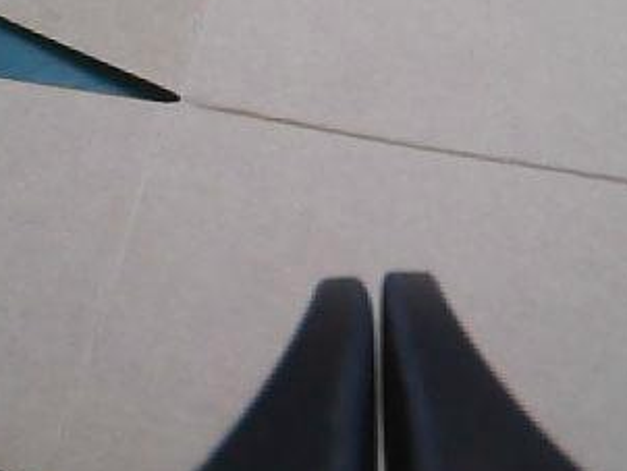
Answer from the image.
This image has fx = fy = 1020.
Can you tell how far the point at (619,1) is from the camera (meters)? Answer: 0.289 meters
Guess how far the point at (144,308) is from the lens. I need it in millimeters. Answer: 256 millimeters
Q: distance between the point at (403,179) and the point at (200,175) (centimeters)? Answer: 5.3 centimeters
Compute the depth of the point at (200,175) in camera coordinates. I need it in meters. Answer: 0.269 meters
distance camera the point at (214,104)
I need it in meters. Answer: 0.278 meters
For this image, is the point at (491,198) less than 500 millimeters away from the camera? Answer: yes
